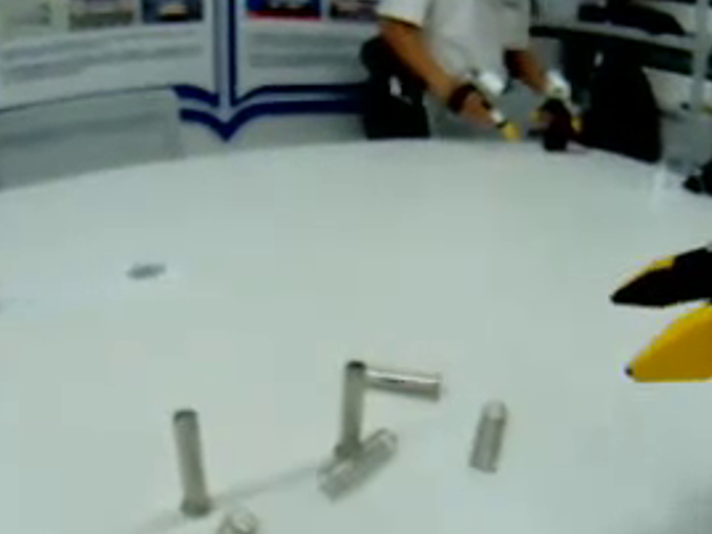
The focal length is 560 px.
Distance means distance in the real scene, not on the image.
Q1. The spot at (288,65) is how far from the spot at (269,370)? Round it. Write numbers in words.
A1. Two hundred thirty-two centimetres.

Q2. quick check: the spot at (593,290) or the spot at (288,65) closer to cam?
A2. The spot at (593,290).

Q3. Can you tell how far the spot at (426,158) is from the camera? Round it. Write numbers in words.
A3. One hundred twenty-four centimetres.

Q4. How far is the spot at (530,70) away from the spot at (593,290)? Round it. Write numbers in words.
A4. One hundred twenty-seven centimetres.

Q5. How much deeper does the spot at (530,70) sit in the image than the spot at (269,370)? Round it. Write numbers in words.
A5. One hundred twenty-four centimetres.

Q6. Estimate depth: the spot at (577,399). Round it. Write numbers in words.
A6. Thirty-seven centimetres.

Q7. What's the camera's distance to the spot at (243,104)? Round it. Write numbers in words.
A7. Two hundred thirty-nine centimetres.

